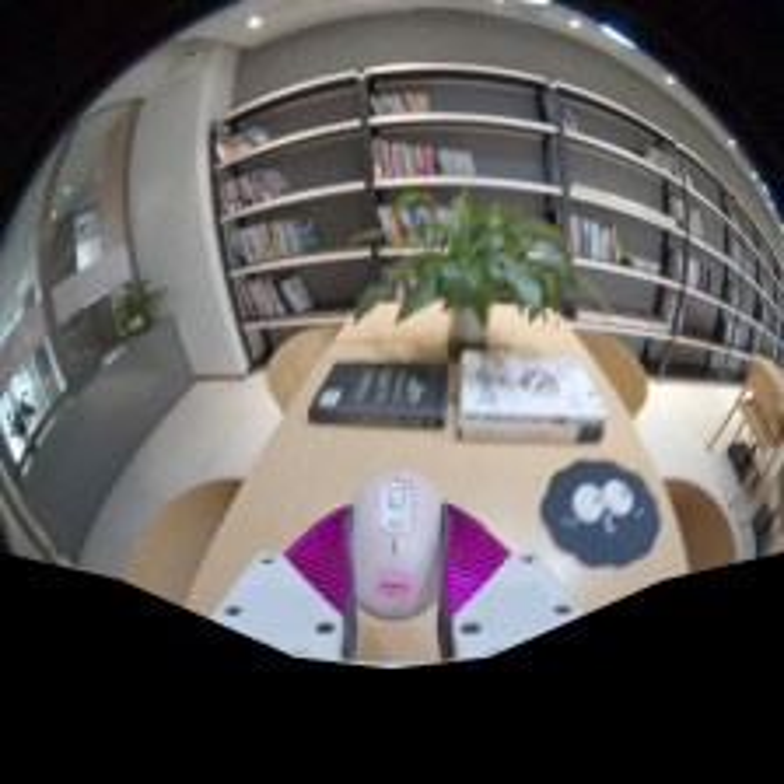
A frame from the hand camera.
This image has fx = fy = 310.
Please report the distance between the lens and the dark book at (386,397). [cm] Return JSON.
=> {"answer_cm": 55.6}
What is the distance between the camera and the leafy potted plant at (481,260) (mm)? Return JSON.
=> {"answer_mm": 486}
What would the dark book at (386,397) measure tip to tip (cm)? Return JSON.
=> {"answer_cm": 23.6}
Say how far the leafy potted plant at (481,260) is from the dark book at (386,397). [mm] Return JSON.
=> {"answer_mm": 299}
